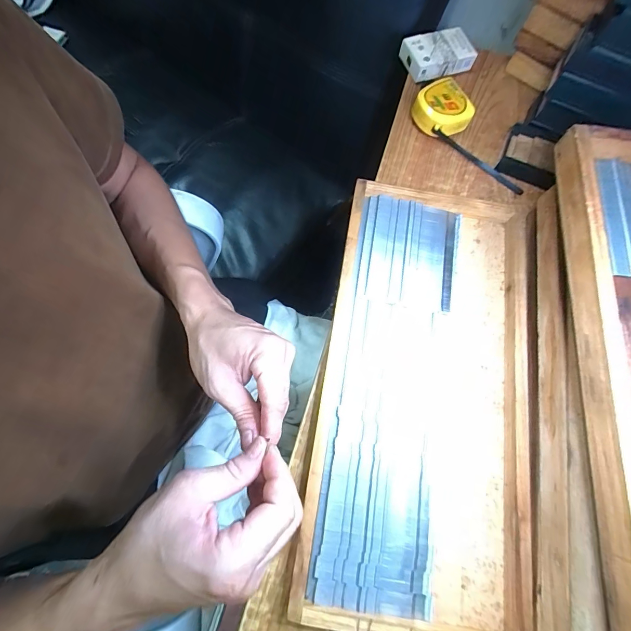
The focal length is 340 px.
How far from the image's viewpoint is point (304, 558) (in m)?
0.289

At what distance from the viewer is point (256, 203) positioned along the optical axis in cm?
83.9

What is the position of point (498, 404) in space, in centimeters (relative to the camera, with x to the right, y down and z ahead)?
(18.8, 9.2, 35.4)

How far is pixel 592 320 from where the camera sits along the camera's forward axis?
25.6 centimetres

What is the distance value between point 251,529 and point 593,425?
9.55 inches

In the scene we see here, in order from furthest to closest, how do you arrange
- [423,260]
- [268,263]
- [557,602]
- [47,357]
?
[268,263] → [423,260] → [557,602] → [47,357]

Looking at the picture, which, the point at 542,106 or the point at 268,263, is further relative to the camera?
the point at 268,263

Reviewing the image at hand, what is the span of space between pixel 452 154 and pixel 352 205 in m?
0.169

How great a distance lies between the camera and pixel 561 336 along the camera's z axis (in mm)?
318

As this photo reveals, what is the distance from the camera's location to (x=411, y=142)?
0.455 m

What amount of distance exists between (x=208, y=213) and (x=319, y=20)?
1.843 feet

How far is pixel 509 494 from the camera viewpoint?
317 millimetres

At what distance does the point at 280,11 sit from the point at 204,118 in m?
0.466

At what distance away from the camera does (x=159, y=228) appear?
14.32 inches

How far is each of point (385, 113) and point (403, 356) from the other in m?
0.652

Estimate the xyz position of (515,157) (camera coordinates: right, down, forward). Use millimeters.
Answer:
(252, -200, 434)

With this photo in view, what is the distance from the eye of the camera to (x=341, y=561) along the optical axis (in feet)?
0.987

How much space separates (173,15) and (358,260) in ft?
3.681

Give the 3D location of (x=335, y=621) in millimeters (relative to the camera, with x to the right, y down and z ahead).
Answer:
(16, 246, 277)

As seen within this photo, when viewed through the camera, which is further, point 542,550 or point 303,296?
point 303,296

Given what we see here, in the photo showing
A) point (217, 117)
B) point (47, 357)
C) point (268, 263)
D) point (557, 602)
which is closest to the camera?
point (47, 357)

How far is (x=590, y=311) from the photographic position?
26.0 centimetres
